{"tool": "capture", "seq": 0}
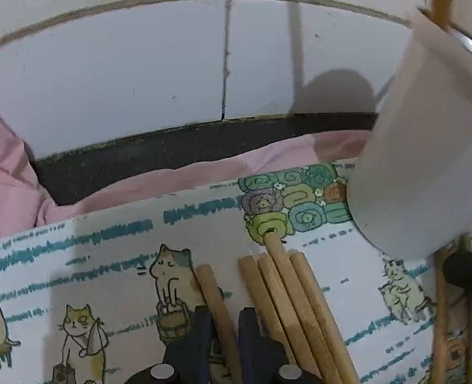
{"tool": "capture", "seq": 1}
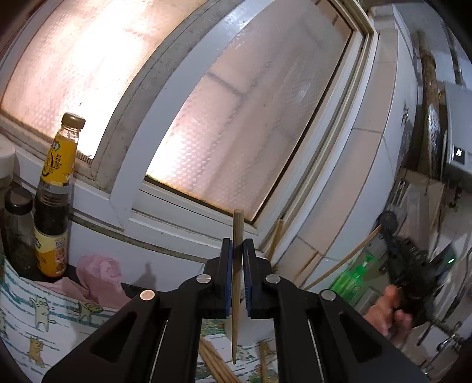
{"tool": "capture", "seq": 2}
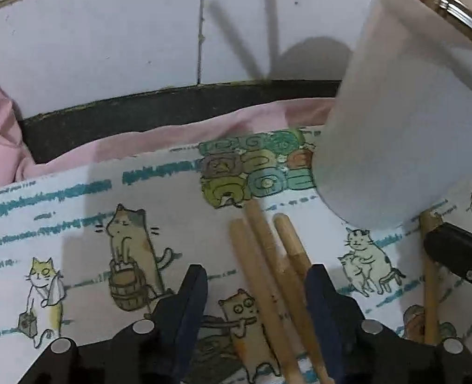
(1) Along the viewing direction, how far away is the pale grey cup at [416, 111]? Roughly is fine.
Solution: 76mm
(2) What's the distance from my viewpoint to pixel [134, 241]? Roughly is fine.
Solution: 129mm
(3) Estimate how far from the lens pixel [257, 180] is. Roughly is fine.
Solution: 153mm
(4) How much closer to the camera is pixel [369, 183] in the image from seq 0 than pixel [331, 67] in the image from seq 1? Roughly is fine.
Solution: 259mm
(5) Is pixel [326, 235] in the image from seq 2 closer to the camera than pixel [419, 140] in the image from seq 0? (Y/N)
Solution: N
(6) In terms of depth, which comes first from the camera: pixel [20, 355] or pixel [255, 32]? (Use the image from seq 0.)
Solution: pixel [20, 355]
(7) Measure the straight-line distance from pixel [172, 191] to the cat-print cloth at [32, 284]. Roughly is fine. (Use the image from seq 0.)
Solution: 87mm
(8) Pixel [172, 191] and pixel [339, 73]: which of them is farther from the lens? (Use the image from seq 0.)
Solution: pixel [339, 73]
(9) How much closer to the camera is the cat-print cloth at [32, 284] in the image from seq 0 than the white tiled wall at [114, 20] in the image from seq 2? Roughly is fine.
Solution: 27mm
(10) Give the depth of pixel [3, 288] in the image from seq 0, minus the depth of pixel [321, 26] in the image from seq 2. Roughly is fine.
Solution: -73mm
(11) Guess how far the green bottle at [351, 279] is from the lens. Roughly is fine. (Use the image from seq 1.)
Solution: 413mm
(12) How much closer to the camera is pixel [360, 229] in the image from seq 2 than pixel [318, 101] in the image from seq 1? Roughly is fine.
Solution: 273mm
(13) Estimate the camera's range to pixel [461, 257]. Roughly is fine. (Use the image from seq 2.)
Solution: 111mm
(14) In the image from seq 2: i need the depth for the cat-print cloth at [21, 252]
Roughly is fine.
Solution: 114mm
